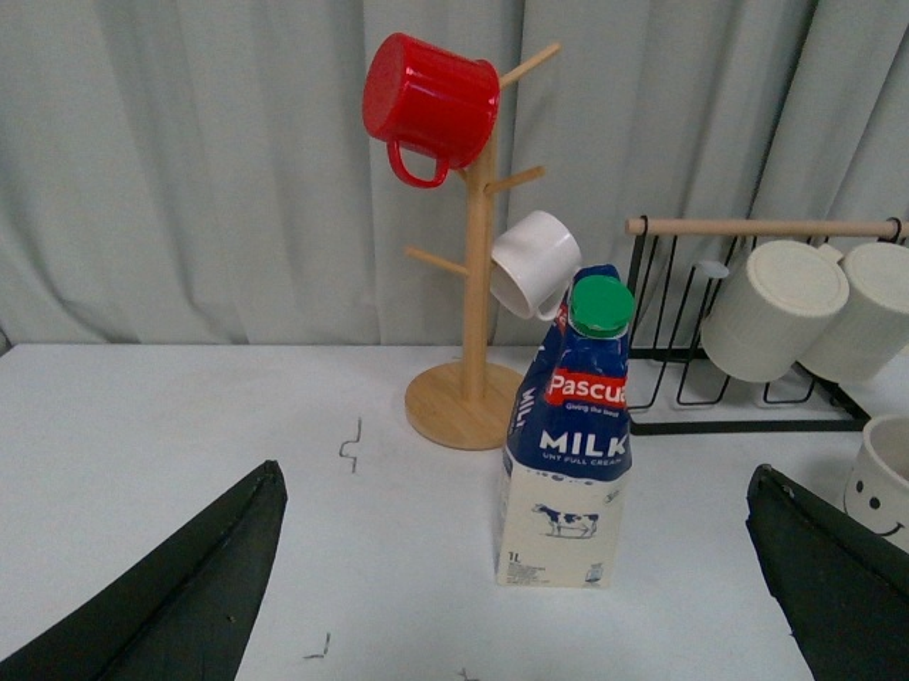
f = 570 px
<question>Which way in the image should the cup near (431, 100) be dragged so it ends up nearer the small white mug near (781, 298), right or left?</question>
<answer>right</answer>
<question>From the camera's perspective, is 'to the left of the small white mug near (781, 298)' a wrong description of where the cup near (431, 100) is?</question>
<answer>no</answer>
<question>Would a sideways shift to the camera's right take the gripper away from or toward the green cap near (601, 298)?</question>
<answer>toward</answer>
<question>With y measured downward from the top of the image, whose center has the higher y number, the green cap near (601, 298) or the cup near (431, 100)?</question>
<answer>the green cap</answer>
